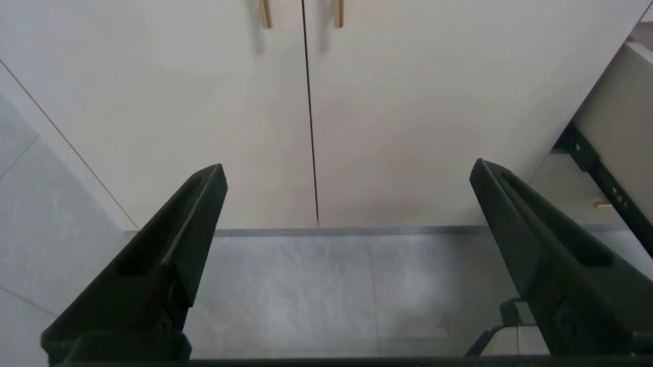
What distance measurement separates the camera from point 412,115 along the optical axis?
479 millimetres

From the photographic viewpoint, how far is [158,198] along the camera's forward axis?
618 millimetres

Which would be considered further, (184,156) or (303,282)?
(303,282)

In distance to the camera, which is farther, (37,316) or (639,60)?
(37,316)

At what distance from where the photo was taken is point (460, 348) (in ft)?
2.121

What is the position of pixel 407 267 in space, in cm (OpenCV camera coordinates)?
(18.8, 18.2, 75.4)

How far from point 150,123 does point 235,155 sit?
128 millimetres

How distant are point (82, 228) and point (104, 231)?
2.20 inches

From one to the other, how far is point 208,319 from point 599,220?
84.2cm

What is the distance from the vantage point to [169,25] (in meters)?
0.378

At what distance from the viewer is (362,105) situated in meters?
0.463

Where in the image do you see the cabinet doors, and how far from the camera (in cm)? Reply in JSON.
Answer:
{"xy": [305, 102], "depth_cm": 45.9}

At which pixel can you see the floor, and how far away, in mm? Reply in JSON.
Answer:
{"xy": [305, 285], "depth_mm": 731}

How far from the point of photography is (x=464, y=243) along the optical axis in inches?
31.31

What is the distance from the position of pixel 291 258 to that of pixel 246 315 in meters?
0.156

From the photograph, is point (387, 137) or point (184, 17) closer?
point (184, 17)

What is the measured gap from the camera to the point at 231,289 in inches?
28.56

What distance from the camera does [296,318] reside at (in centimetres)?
68.6

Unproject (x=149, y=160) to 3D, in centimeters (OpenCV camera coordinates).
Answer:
(-28.6, -4.3, 54.2)
